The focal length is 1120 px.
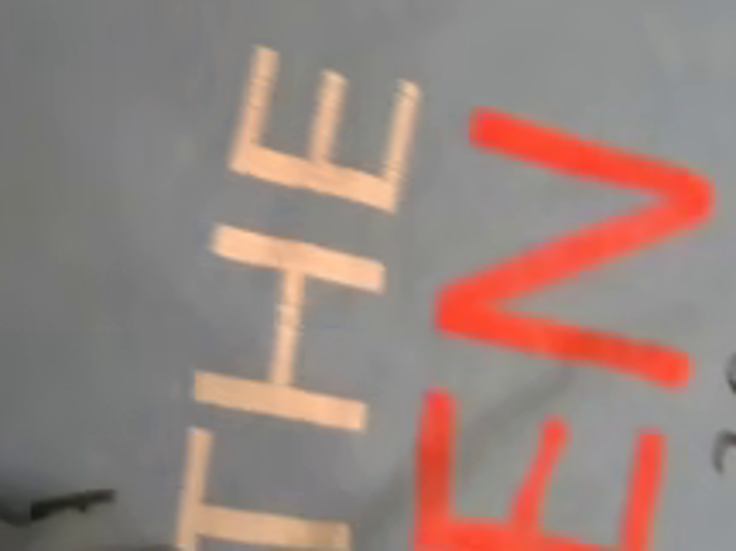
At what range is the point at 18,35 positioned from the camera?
17.9 centimetres

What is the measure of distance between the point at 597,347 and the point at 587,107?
0.150ft

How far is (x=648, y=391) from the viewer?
0.758 ft

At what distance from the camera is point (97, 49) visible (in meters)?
0.18

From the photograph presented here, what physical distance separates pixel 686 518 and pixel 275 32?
12.5 centimetres

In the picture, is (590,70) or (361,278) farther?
(590,70)

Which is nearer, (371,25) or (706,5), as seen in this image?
(371,25)

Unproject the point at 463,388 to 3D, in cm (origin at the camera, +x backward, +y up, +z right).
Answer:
(-21.2, -2.1, 1.7)

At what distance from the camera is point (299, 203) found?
200 millimetres

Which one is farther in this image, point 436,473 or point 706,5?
point 706,5

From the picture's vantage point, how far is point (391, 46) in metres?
0.21

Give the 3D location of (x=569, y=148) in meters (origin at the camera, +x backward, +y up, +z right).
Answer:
(-0.226, 0.023, 0.037)

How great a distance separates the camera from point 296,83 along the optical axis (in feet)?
0.66

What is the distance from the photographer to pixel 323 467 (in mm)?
199

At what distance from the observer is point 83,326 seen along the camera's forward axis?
18.1 cm

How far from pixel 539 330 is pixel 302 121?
0.199 feet

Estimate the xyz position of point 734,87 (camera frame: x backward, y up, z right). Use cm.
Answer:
(-24.5, 3.6, 7.1)

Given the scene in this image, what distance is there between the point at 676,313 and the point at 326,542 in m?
0.09

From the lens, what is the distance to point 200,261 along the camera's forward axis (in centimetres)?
19.1

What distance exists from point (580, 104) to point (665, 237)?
3.2 centimetres
